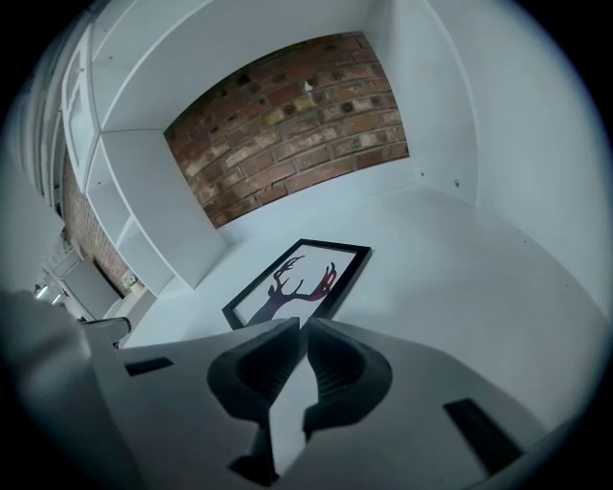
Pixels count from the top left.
lens-to-pixel (397, 312) distance: 124 mm
Distance (pixel (363, 215), pixel (226, 219)): 525 mm
distant one of pixel (191, 256), pixel (240, 164): pixel (240, 164)
pixel (351, 269) z distance from camera: 187 mm
pixel (226, 219)/pixel (363, 215) closer to camera: pixel (363, 215)
camera depth of pixel (335, 289): 172 mm
range pixel (351, 269) to pixel (397, 312): 79 mm
pixel (240, 164) to pixel (335, 289) dist: 511 mm
